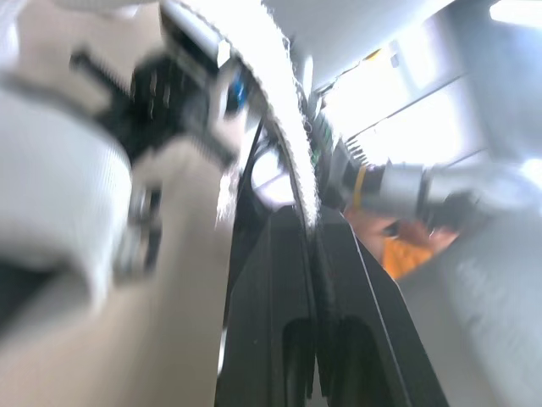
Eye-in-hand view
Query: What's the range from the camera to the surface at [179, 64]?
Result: roughly 21.1cm
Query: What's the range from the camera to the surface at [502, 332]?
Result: roughly 25.8cm
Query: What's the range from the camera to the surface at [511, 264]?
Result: roughly 29.2cm
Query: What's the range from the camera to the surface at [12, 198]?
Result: roughly 12.6cm
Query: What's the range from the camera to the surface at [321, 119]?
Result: roughly 32.8cm
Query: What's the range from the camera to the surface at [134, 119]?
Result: roughly 20.9cm
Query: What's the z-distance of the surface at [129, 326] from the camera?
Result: roughly 19.7cm
